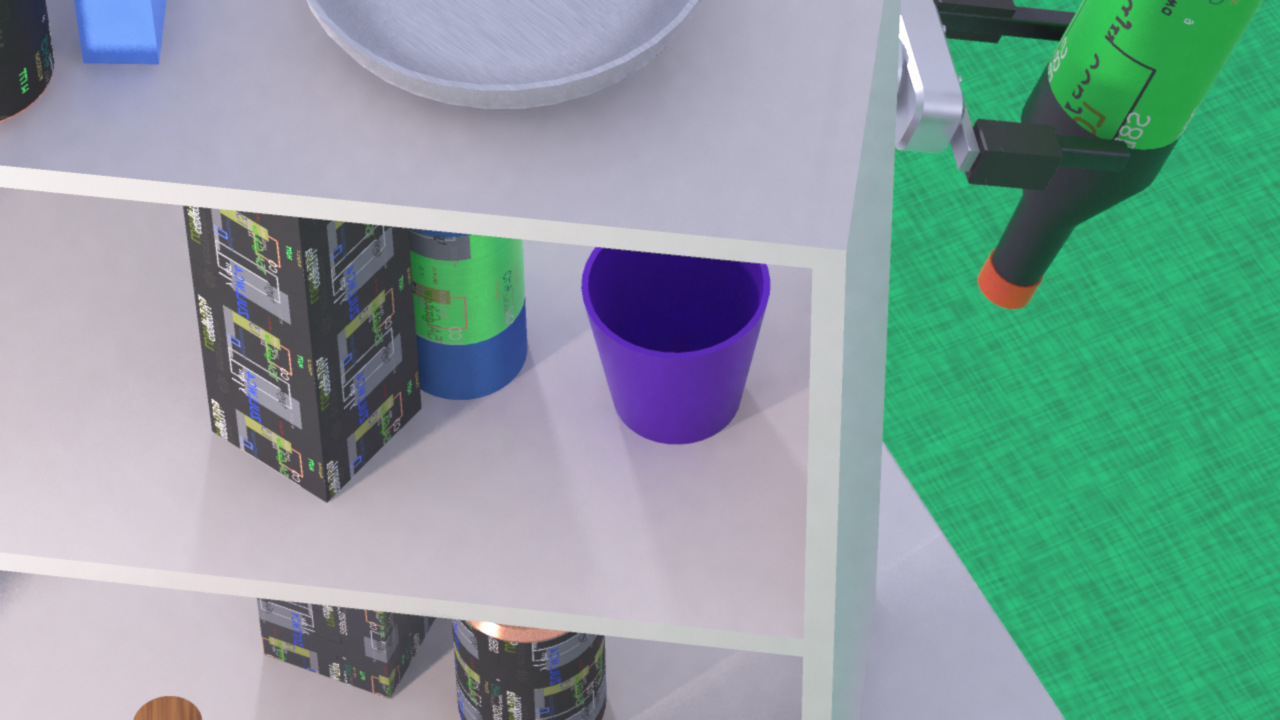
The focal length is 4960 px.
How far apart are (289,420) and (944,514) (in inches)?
58.40

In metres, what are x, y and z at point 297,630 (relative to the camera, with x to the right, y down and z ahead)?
(-0.170, 0.134, 2.461)

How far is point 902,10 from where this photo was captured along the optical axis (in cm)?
244.1

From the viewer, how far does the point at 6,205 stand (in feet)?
7.641

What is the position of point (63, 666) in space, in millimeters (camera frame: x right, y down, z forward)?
(-289, 154, 2490)

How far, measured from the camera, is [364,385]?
2.190 metres

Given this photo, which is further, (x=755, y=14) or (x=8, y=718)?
(x=8, y=718)

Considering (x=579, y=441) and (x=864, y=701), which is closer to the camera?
(x=579, y=441)

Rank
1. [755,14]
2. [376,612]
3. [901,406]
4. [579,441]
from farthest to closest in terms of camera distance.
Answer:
1. [901,406]
2. [376,612]
3. [579,441]
4. [755,14]

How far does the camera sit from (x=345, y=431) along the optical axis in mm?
2197

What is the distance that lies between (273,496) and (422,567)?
0.079m

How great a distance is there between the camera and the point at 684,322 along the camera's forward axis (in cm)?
225.9

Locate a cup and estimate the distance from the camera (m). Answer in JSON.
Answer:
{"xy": [674, 337], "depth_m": 2.265}

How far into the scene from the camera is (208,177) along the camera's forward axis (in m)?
1.986

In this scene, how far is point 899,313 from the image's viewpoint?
12.263 ft

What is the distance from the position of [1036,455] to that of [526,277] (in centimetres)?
140.2

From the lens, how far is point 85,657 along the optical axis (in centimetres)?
249.3

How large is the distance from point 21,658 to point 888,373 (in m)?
1.314
